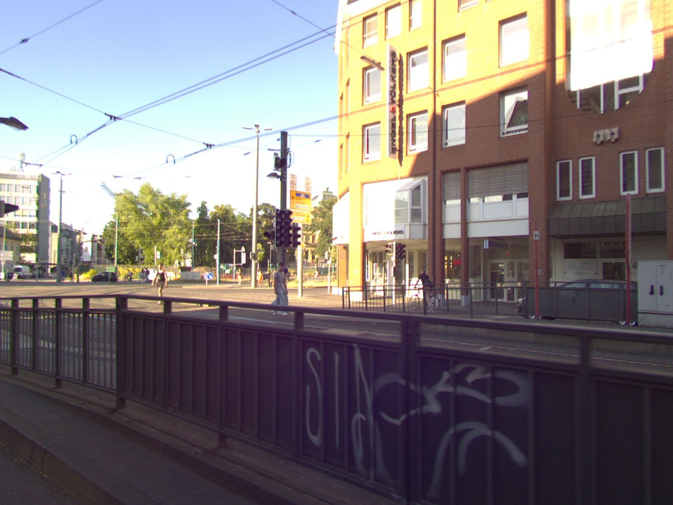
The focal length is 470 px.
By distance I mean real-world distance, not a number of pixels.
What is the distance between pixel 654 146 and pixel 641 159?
0.65 meters

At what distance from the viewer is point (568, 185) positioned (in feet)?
69.3

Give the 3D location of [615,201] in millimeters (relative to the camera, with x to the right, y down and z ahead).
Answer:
(11475, -2039, 20032)

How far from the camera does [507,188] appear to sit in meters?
21.9

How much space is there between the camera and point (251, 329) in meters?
12.5

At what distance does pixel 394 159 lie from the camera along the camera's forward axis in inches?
988

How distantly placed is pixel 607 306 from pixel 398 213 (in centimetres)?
1422

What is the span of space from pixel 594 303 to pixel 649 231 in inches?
375

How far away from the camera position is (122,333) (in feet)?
37.4

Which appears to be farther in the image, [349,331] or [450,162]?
[450,162]

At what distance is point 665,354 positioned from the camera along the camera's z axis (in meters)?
8.69

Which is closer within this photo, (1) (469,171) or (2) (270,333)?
(2) (270,333)

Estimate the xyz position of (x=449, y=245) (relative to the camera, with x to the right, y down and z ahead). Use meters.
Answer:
(6.45, -0.36, 27.30)

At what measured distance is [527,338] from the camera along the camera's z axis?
398 inches

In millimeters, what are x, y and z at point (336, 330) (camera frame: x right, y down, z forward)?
(-9, 2015, 12544)

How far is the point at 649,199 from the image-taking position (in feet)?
63.4

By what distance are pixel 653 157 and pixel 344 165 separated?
51.6 ft

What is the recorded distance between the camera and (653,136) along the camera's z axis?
63.4ft

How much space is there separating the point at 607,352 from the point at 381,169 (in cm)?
1811

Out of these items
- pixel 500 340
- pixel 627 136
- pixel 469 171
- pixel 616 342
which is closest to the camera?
pixel 616 342

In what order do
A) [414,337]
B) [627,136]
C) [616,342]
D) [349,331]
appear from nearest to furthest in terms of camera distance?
[616,342] < [414,337] < [349,331] < [627,136]

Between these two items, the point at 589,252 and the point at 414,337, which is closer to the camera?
the point at 414,337

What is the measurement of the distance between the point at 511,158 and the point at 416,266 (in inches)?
474
